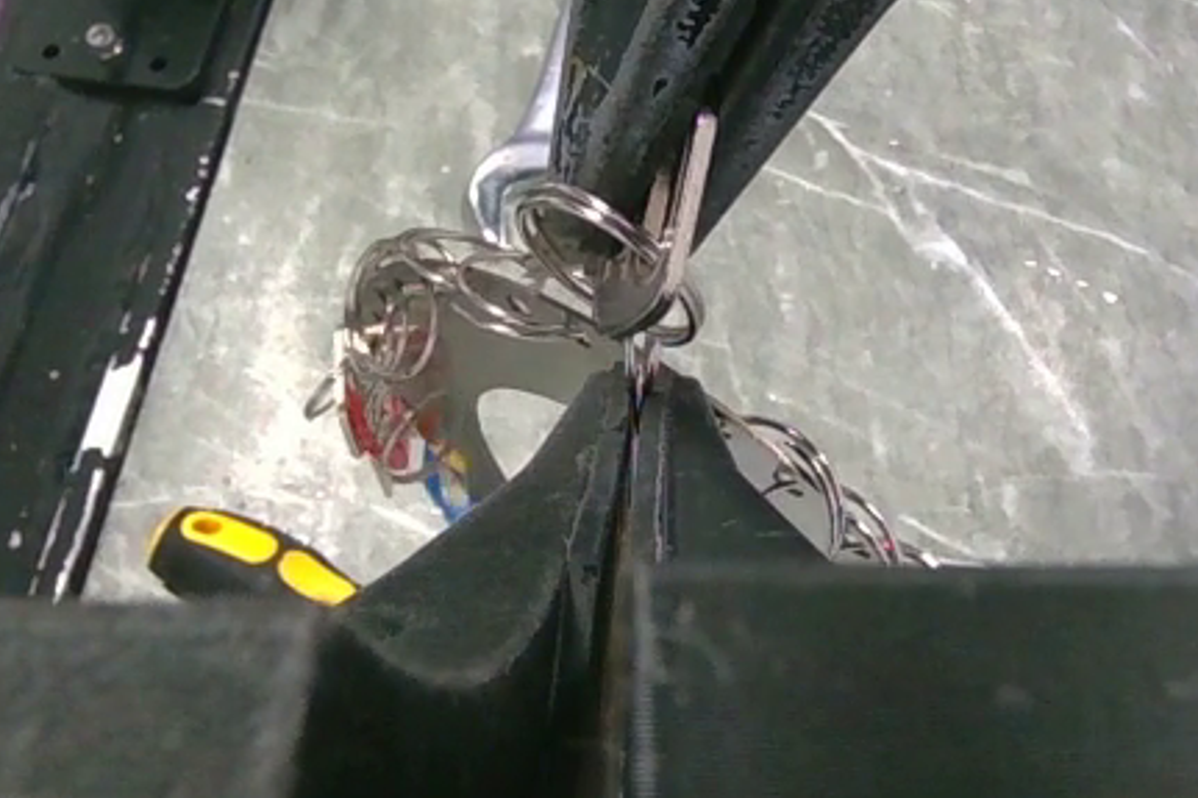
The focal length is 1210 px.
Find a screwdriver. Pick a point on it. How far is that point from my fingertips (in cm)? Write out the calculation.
Where the fingertips would meet: at (647, 408), depth ≈ 14.9 cm
Screwdriver: at (218, 554), depth ≈ 34.1 cm
Ahead = object depth - fingertip depth = 34.1 - 14.9 = 19.2 cm
Right of the fingertips ≈ -13.0 cm
Down from the fingertips ≈ 6.6 cm
Straight-line distance = √(ahead² + right² + down²) = √(19.2² + (-13.0)² + 6.6²) = 24.1 cm
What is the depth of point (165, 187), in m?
0.428
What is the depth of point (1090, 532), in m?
0.388
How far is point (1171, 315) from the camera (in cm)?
42.6
